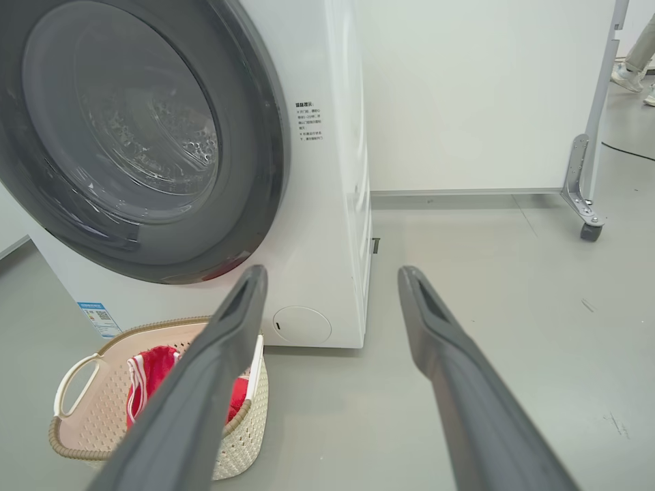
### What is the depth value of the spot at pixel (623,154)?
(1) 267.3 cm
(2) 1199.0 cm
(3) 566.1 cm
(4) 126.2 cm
(4)

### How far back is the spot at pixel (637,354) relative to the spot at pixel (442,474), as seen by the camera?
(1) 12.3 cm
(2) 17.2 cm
(1)

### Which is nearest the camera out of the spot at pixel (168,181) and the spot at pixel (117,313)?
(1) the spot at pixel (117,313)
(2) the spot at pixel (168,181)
(2)

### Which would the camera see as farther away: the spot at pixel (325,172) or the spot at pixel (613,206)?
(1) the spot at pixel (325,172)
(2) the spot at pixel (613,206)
(2)

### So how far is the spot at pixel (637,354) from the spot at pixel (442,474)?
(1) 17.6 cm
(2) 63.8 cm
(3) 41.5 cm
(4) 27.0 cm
(3)

